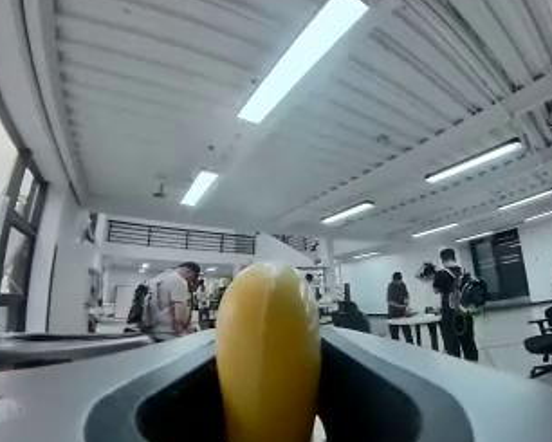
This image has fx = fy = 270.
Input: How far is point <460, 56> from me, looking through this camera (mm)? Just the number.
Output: 1385
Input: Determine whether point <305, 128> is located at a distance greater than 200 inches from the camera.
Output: Nope
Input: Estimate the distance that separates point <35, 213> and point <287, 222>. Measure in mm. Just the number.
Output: 3639
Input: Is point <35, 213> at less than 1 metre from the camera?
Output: Nope
